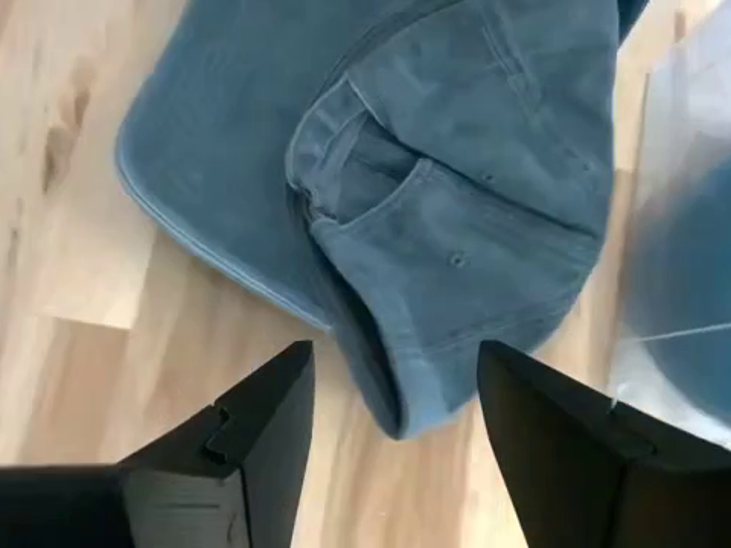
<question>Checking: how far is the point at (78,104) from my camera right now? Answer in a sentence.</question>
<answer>Its depth is about 23.2 centimeters.</answer>
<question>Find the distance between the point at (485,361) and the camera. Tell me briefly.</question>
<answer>Around 10.0 centimeters.</answer>
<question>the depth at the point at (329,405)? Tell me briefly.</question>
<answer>Looks like 23.2 centimeters.</answer>
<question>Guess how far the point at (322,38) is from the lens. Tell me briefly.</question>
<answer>Close to 25.1 centimeters.</answer>
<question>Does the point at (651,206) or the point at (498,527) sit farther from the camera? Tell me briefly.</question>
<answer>The point at (651,206).</answer>
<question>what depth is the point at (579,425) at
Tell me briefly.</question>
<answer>Close to 6.7 centimeters.</answer>
